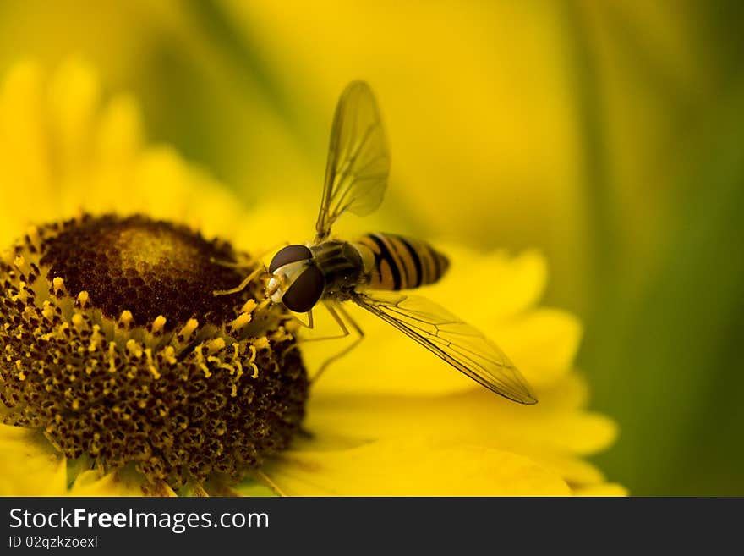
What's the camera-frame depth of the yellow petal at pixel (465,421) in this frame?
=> 76 mm
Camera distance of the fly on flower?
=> 73 mm
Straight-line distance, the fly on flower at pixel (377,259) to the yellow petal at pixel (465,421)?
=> 9 mm
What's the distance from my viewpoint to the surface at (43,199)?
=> 84 mm
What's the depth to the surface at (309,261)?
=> 70 mm
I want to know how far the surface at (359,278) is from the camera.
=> 72 mm
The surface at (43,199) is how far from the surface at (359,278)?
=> 20 mm
